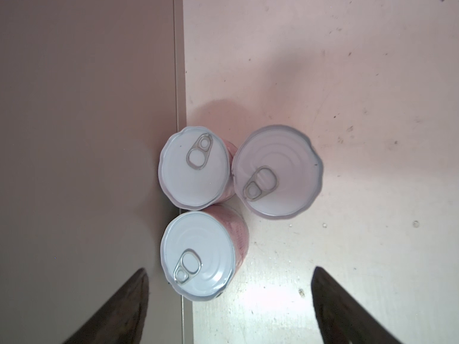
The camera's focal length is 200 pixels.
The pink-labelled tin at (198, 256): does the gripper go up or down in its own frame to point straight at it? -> Down.
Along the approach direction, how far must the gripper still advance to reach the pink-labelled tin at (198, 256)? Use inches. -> 2.6 in forward.
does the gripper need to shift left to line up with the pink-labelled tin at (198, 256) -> yes
